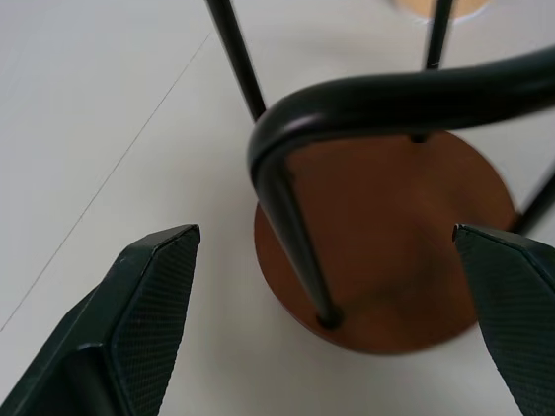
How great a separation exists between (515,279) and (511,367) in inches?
0.71

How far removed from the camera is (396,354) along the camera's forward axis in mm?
134

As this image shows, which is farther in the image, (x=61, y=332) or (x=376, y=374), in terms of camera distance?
(x=376, y=374)

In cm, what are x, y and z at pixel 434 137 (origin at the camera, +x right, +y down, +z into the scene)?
(7.0, -3.2, 17.2)

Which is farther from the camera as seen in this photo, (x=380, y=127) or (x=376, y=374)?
(x=376, y=374)

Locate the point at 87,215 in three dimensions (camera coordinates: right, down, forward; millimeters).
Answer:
(-100, 4, 207)

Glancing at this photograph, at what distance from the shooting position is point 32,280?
0.195 metres

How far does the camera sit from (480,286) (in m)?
0.090

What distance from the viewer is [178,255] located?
3.43 inches

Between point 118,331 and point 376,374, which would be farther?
point 376,374

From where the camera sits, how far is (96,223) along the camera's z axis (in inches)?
7.99

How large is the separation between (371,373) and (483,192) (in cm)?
8.2

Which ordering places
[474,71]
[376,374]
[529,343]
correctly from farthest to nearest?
1. [376,374]
2. [529,343]
3. [474,71]

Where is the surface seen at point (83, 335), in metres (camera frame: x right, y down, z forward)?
(-0.029, 0.019, 0.059)

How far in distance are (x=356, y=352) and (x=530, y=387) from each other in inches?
2.98

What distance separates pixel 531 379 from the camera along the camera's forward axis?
0.070 meters

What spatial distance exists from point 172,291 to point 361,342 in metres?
0.084

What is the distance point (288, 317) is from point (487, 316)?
0.080 m

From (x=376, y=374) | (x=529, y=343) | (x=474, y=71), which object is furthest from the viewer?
(x=376, y=374)

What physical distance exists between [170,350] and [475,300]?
0.232 feet

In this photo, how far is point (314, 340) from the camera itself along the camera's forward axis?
0.147 meters

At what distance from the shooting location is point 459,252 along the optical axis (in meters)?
0.101

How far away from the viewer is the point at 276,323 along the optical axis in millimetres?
149
